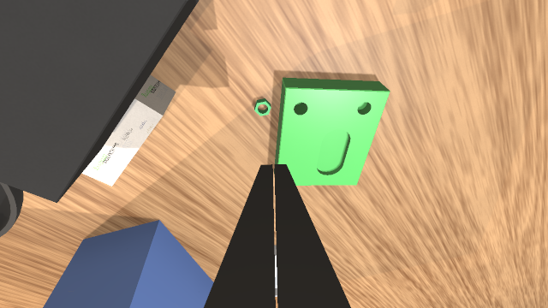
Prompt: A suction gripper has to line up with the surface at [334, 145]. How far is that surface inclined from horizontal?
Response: 0 deg

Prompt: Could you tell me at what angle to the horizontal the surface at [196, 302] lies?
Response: 90 deg

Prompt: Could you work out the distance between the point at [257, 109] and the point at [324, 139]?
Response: 5.0 cm

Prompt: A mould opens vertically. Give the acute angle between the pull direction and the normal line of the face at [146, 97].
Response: 90 deg

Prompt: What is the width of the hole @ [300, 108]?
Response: 0.9 cm

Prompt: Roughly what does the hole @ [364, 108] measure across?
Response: 0.9 cm

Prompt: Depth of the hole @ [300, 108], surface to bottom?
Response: 1.5 cm

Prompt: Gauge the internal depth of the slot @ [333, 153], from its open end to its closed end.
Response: 0.4 cm

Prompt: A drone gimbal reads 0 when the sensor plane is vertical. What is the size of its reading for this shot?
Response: 53 deg

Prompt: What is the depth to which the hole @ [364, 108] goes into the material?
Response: 0.7 cm

